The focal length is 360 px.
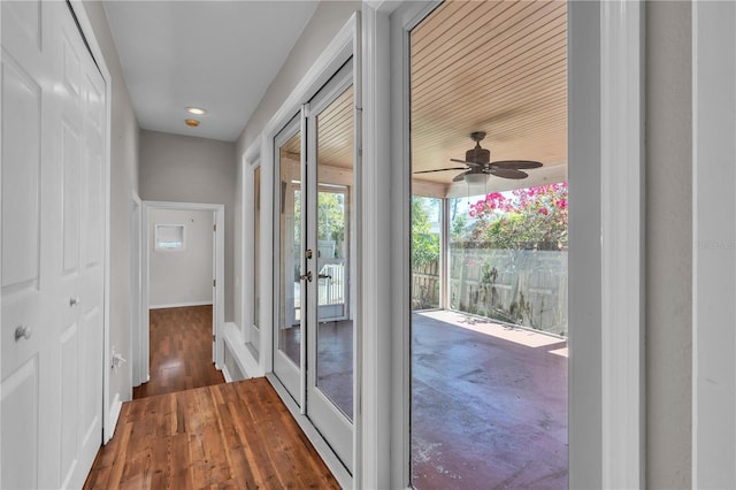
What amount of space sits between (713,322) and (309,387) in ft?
6.56

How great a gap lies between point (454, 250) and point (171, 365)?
15.9 ft

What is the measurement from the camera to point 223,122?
3912 millimetres

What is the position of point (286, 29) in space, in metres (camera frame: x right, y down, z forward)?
(-0.50, -1.32, 2.19)

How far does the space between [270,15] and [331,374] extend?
6.79 ft

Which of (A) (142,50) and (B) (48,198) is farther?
(A) (142,50)

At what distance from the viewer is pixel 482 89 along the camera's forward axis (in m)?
1.10

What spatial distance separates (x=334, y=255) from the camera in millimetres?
2076

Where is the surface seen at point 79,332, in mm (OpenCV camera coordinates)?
(-1295, 395, 1607)

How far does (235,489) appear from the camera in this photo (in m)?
1.56

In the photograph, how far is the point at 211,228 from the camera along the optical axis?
28.2 feet

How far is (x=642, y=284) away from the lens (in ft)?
1.92

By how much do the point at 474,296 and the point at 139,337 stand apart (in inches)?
168

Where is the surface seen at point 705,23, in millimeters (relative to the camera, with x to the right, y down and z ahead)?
(470, -308, 498)

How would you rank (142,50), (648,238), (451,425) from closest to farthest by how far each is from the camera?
(648,238) → (451,425) → (142,50)

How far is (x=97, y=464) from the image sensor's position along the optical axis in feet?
5.74

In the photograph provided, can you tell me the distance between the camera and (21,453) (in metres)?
1.03

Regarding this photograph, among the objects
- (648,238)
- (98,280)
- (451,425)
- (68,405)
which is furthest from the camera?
(98,280)

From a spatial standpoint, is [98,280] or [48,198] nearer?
[48,198]

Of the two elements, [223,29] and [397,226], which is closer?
[397,226]

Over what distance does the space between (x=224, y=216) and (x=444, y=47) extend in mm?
3983

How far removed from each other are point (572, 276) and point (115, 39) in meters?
2.93

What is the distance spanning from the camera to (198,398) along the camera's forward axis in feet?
8.08
